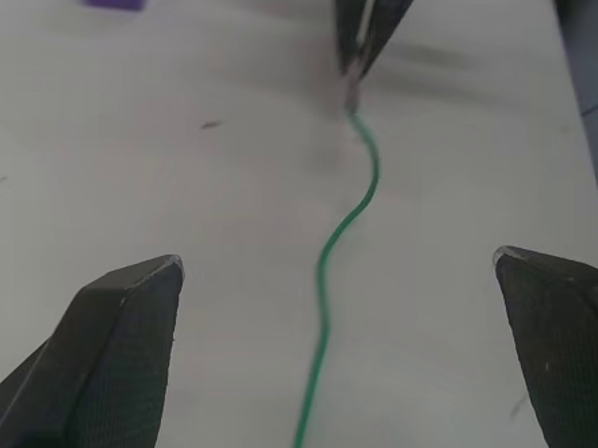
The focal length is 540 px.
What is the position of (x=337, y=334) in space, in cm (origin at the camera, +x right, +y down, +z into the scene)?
(1.2, 3.5, 17.0)

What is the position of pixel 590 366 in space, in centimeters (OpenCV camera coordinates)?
(3.8, 1.8, 6.9)

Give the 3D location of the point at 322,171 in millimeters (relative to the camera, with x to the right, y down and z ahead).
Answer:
(9, -20, 207)

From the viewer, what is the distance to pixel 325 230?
0.192 meters

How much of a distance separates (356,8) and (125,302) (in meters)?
0.154

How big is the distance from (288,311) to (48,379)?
115 millimetres

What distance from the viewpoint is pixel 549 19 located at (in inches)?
11.24

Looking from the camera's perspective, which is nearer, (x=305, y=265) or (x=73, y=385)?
(x=73, y=385)

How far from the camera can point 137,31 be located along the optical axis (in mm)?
245

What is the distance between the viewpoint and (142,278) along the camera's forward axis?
79 millimetres

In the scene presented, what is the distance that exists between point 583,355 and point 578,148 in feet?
0.625

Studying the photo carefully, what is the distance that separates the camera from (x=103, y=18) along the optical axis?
249 mm

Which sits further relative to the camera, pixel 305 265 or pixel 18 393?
pixel 305 265

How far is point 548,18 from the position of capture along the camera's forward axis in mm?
286

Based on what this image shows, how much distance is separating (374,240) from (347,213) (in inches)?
0.57

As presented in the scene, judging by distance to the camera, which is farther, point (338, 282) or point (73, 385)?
point (338, 282)

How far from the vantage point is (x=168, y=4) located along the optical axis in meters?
0.258

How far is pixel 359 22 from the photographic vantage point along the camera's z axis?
191 mm

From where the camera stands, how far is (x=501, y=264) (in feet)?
0.327

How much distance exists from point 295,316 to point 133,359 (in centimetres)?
10.3

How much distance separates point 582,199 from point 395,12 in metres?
0.107
